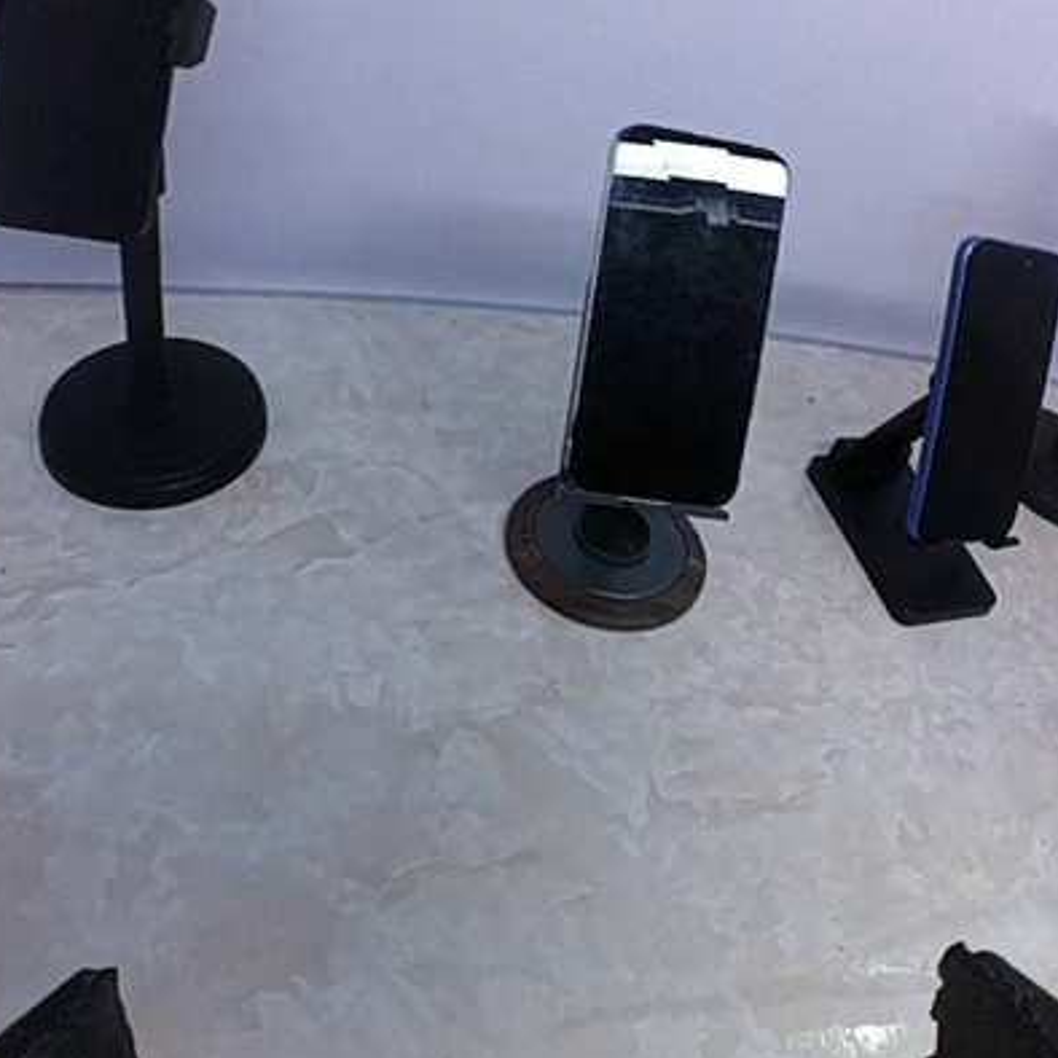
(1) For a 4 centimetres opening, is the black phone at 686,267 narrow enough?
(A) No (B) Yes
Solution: (A) No
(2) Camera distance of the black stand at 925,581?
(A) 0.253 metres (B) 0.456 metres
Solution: (B) 0.456 metres
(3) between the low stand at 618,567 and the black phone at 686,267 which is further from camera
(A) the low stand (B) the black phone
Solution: (A) the low stand
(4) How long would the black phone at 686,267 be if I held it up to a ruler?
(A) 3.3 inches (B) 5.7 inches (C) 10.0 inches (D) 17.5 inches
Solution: (B) 5.7 inches
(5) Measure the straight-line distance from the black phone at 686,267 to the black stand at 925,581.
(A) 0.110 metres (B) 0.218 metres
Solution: (B) 0.218 metres
